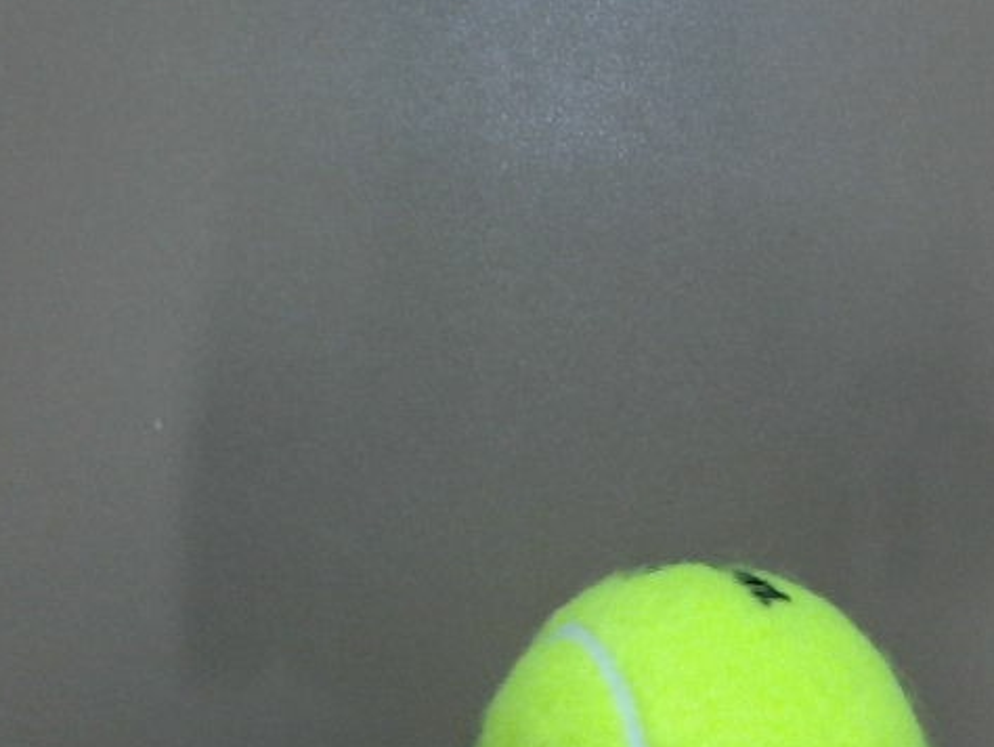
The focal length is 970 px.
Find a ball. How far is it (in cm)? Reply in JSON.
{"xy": [684, 672], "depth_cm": 13.1}
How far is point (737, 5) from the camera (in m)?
0.206
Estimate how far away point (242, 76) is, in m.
0.190
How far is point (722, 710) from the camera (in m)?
0.127
